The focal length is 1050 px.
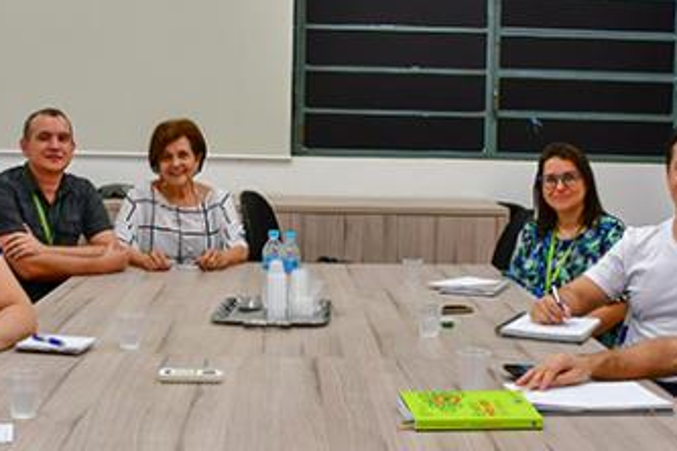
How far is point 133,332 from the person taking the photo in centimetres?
271

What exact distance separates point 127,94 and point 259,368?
387 centimetres

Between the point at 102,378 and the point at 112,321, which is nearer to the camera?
the point at 102,378

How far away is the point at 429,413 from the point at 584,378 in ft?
1.75

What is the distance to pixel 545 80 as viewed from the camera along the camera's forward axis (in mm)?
6357

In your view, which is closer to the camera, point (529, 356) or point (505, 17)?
point (529, 356)

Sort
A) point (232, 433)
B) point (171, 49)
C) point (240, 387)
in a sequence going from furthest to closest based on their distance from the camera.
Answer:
point (171, 49)
point (240, 387)
point (232, 433)

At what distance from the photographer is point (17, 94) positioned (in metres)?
5.99

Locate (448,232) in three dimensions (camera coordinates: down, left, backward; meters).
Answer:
(0.04, -0.60, -5.76)

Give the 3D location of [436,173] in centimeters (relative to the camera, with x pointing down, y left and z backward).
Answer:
(-31, -58, -626)

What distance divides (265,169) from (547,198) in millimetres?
2500

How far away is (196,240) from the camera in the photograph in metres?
4.40

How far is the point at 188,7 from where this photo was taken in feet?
19.8

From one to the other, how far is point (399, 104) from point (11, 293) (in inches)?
149

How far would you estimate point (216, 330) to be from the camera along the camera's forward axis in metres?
2.94

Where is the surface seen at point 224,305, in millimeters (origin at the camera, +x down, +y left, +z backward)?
(251, 357, -3255)

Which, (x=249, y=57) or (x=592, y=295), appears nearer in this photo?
(x=592, y=295)

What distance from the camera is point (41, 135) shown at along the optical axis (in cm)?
412

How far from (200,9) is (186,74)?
384mm

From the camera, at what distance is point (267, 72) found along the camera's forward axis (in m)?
6.10

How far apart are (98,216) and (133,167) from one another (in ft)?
5.70

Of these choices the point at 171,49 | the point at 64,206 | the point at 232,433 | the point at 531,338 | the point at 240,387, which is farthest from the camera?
the point at 171,49

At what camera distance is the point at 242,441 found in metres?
1.89
